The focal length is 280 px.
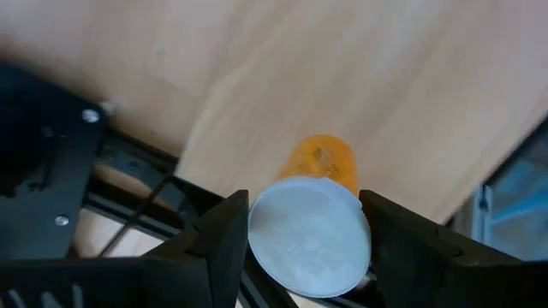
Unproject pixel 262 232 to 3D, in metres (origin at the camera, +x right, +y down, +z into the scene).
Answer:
(-0.005, 0.026, 0.096)

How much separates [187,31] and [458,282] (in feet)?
0.713

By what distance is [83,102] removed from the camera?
202 millimetres

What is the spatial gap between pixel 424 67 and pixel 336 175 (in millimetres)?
103

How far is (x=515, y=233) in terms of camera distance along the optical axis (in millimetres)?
1254

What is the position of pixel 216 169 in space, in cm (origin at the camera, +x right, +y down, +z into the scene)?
(-4.3, 1.0, 19.9)

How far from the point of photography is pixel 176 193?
210 millimetres

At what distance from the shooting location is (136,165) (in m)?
0.219

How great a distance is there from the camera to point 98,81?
0.220 m

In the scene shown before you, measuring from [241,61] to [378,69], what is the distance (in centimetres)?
8.4

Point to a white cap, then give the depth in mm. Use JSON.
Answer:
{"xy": [312, 231], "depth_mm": 90}

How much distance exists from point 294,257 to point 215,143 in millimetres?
116

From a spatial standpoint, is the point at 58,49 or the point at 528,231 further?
the point at 528,231

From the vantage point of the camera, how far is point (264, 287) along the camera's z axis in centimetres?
16.7

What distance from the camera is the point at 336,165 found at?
129 mm

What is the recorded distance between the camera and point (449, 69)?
170 mm

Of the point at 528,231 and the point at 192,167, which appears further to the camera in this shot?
the point at 528,231

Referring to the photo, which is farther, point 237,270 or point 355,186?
point 355,186
